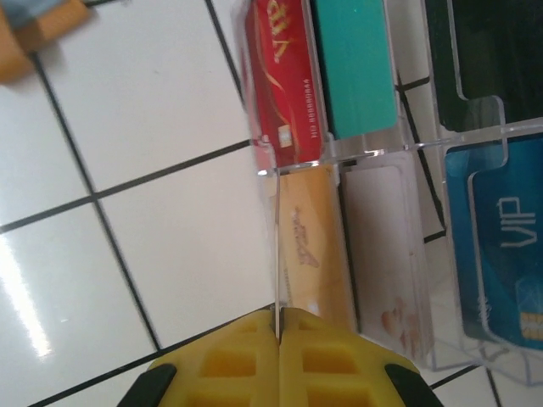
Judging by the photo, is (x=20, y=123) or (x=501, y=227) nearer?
(x=501, y=227)

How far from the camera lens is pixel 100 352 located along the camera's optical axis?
19.3 cm

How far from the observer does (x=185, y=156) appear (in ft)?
0.640

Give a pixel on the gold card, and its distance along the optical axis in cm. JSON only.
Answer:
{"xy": [310, 246], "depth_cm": 17.2}

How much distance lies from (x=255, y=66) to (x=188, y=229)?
99 mm

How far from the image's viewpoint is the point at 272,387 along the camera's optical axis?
56 millimetres

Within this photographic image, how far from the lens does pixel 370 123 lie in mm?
146

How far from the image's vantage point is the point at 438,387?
9.08 inches

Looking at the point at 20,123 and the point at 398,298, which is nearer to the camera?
the point at 398,298

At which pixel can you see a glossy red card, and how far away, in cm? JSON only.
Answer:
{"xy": [281, 76], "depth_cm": 16.6}

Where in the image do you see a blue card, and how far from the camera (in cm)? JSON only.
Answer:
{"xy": [505, 246], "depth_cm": 13.5}

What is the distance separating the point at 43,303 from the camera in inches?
7.33

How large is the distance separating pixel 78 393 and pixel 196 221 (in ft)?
0.395

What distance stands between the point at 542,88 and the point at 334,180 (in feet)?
0.266

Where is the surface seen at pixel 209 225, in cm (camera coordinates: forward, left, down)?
(19.9, 3.6, 1.1)

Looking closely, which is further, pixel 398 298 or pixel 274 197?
pixel 274 197

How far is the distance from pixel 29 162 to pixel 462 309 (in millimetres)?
230

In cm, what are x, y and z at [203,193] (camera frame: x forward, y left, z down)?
(19.8, 4.0, -0.8)

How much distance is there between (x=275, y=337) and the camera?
0.074m

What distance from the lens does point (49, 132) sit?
0.182m
